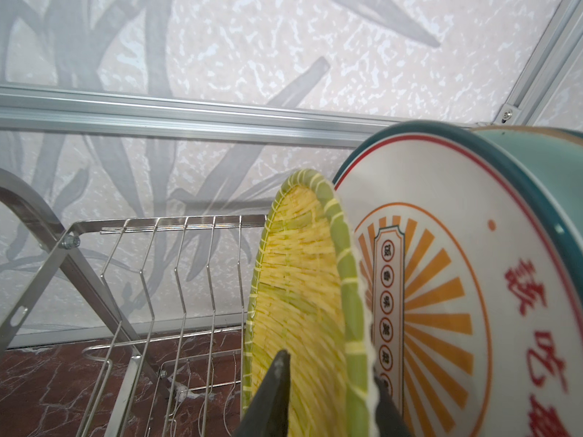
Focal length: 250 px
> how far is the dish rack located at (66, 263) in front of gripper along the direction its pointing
About 3.9in.
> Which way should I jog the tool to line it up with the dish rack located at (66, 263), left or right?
Left, no doubt.
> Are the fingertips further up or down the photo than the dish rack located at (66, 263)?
The fingertips are further down in the photo.
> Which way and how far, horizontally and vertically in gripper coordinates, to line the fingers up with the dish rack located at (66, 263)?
Shift 7.7in left and 1.1in down.
